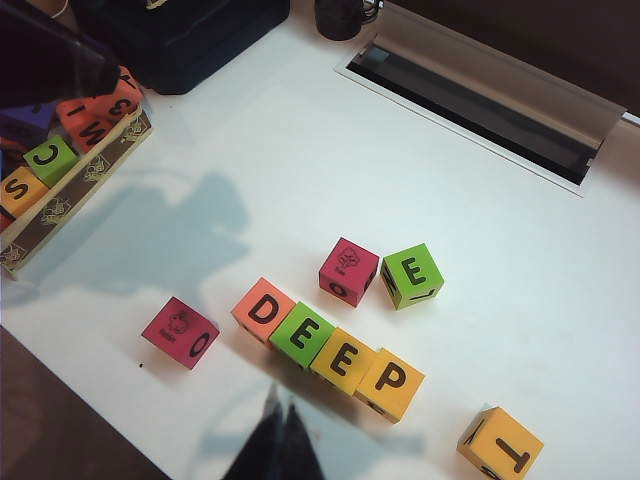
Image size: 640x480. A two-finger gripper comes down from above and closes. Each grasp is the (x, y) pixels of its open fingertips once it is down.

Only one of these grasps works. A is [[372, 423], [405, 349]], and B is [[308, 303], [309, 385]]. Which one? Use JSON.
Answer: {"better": "B", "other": "off_balance"}

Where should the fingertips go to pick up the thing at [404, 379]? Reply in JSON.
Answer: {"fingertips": [[303, 384], [339, 323]]}

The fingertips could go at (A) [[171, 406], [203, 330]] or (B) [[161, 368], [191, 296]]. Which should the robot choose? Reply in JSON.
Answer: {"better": "B", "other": "finger_hits_object"}

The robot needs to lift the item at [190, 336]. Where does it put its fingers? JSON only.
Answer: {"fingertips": [[156, 365], [209, 305]]}

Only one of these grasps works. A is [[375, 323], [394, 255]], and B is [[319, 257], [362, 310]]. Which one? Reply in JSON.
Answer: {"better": "B", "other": "slips"}

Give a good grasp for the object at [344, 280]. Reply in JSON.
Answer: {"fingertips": [[321, 259], [376, 290]]}

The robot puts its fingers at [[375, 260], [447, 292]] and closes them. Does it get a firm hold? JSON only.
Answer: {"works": false, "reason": "blocked"}

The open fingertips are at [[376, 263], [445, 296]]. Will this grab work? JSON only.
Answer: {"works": false, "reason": "blocked"}

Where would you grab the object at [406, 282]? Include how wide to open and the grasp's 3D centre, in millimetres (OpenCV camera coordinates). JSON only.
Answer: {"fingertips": [[399, 247], [421, 313]], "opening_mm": 85, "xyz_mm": [98, 48, 528]}

